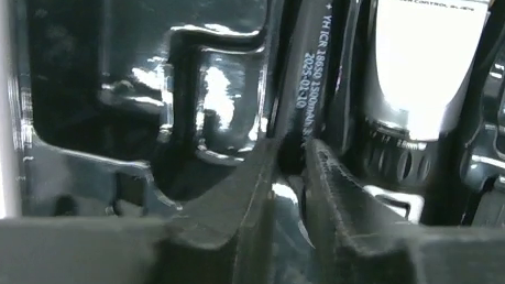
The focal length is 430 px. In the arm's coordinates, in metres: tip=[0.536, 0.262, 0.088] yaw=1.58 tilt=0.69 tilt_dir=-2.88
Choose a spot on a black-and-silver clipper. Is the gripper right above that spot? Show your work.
Black-and-silver clipper: pixel (428, 10)
Spot straight below the gripper: (298, 133)
Offset right in the image ~ 0.045 m
Offset up in the image ~ 0.046 m
Image right, in the arm's axes = (cos(yaw), sin(yaw)) = (cos(1.58), sin(1.58)) = (-0.009, 1.000)
Image up, in the arm's axes = (-sin(yaw), cos(yaw)) = (-1.000, -0.009)
Move = offset right * image right + offset up * image up = 0.045 * (-0.009, 1.000) + 0.046 * (-1.000, -0.009) = (-0.046, 0.045) m
New position = tip + move = (0.536, 0.262) + (-0.046, 0.045) = (0.490, 0.307) m
Distance to move = sqrt((-0.046)**2 + 0.045**2) = 0.064 m
Lined up (within 0.02 m)? 0.064 >= 0.02, so no
